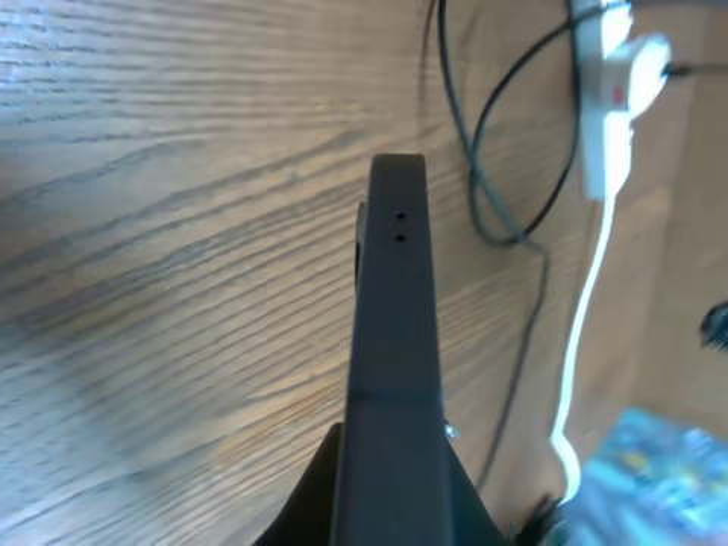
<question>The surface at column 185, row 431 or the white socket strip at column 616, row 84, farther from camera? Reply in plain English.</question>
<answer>The white socket strip at column 616, row 84, it's more distant.</answer>
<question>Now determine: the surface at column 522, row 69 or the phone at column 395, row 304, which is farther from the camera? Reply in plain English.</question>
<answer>The surface at column 522, row 69 is farther.</answer>
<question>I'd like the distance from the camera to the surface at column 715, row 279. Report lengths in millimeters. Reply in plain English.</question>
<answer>The depth is 815 mm.</answer>
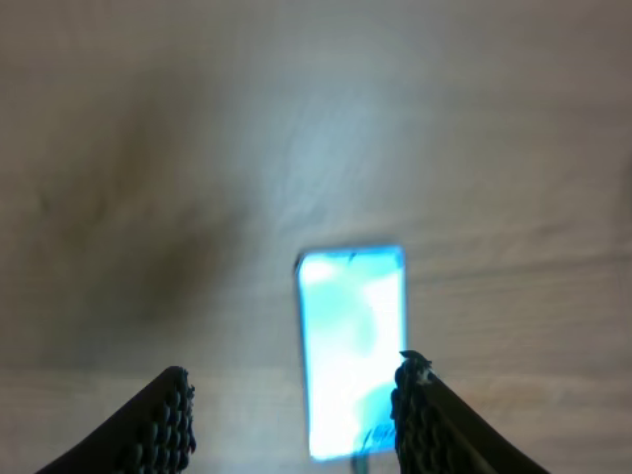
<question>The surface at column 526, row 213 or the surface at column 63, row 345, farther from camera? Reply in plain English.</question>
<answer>The surface at column 526, row 213, it's more distant.</answer>
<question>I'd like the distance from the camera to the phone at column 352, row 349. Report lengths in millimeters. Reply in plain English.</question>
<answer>The depth is 310 mm.</answer>
